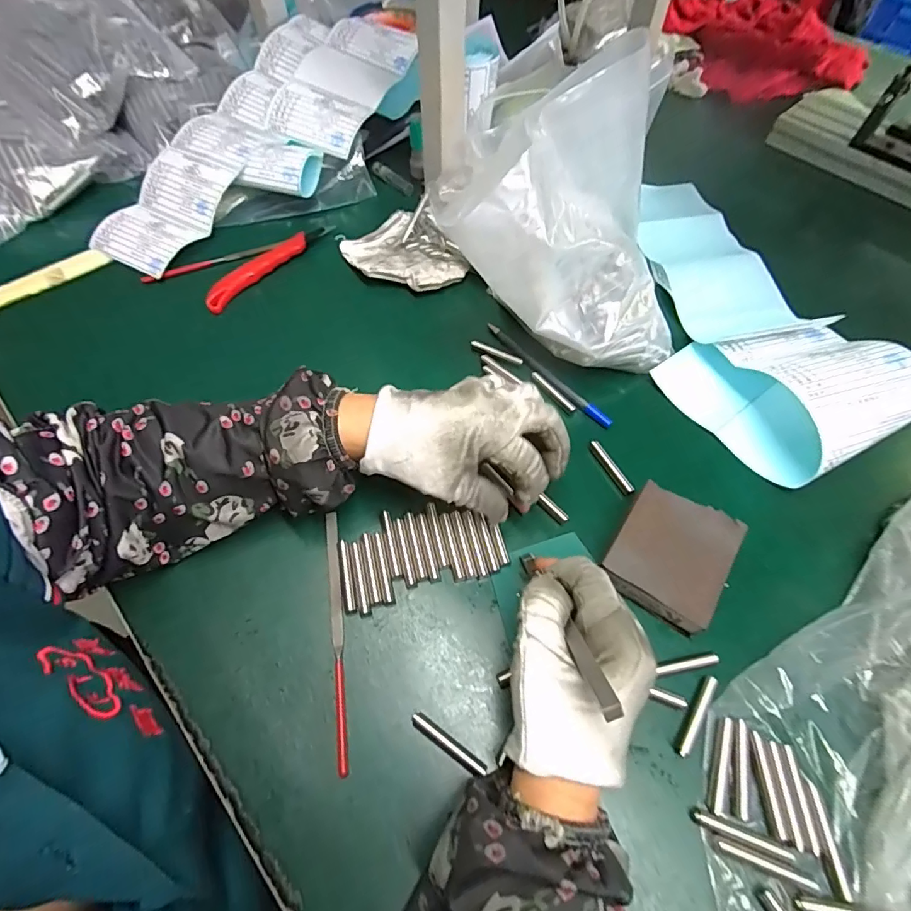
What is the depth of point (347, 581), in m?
0.315
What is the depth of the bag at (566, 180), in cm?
35.9
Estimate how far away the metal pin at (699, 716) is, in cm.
28.0
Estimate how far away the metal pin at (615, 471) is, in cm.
36.6
